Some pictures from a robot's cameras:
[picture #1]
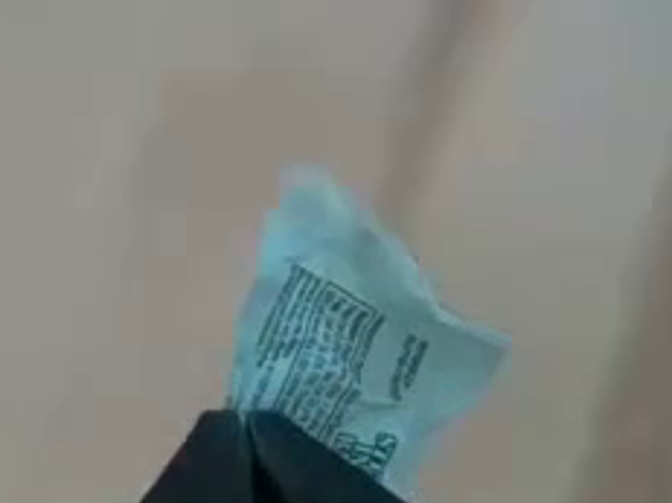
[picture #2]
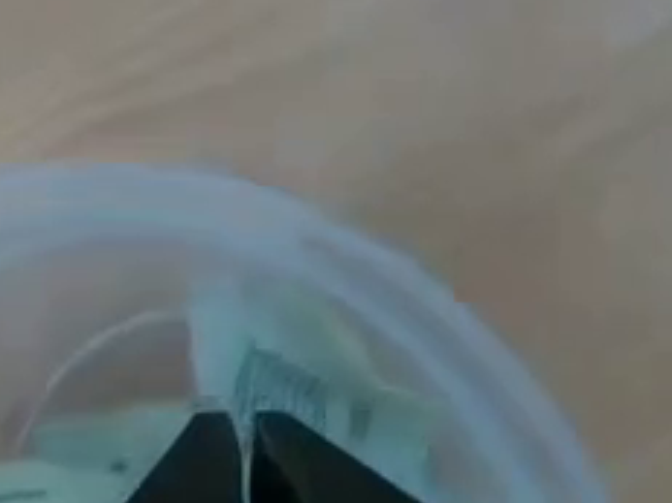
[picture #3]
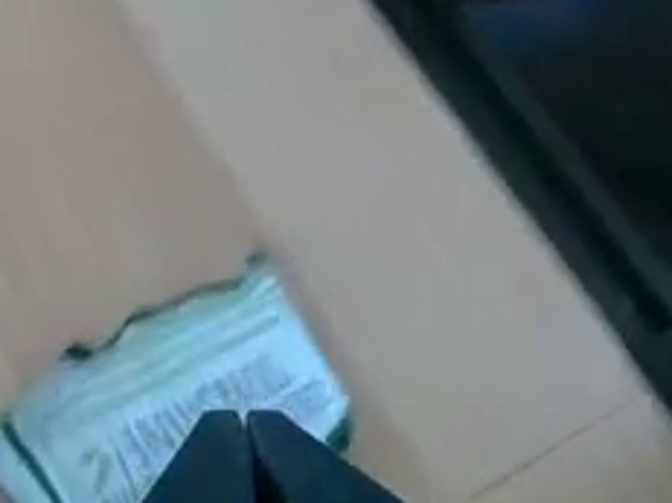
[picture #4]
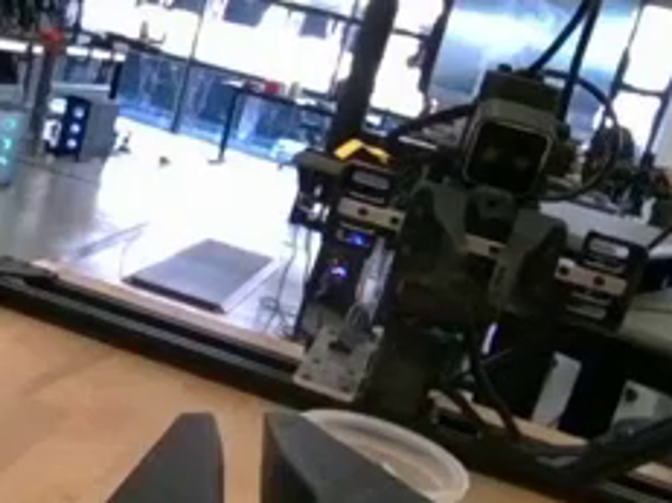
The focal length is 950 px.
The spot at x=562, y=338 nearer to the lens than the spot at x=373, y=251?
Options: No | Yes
No
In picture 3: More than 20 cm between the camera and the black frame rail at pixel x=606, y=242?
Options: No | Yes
No
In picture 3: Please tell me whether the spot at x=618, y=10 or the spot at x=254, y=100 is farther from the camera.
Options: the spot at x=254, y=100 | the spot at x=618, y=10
the spot at x=618, y=10
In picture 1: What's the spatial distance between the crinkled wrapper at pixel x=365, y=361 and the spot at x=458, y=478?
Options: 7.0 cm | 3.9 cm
7.0 cm
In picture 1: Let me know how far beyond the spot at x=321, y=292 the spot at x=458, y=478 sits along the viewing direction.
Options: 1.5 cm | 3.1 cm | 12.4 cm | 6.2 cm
6.2 cm
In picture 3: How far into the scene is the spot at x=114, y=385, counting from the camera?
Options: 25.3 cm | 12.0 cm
12.0 cm
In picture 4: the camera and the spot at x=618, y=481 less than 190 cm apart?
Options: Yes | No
Yes
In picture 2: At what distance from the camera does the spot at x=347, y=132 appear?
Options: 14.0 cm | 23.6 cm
14.0 cm
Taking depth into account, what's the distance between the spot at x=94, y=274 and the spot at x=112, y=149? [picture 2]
2.0 cm
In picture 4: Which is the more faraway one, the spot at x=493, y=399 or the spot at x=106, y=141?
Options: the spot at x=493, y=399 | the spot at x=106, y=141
the spot at x=106, y=141
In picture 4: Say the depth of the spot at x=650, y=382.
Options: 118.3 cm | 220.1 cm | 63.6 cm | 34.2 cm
118.3 cm
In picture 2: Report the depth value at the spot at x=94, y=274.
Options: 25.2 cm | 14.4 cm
14.4 cm
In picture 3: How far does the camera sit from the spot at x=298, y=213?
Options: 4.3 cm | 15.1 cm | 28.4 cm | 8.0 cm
15.1 cm
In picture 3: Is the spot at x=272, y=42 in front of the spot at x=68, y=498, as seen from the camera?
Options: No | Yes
No
